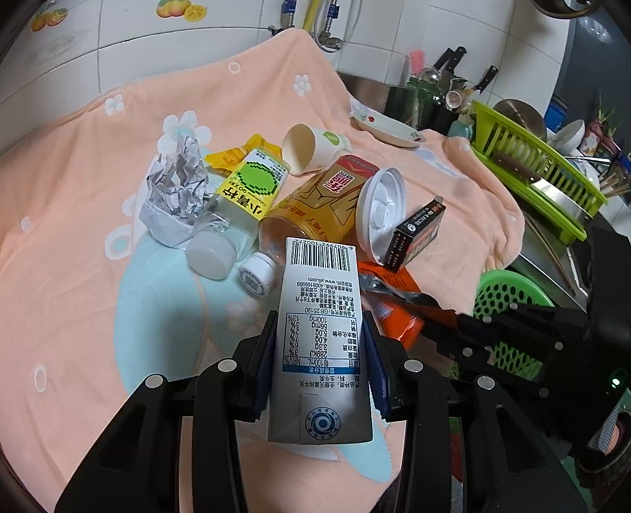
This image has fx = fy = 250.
| the wrapper at (400, 312) distance to camera | 16.0 centimeters |
| depth to the yellow-green label at (256, 183) | 23.0 centimeters |
| camera range to the point at (280, 168) | 26.8 centimeters |
| camera range to the golden bottle at (318, 203) | 19.5 centimeters |
| true distance the white plastic lid at (380, 211) to the black box at (416, 235) | 4.5 centimeters |
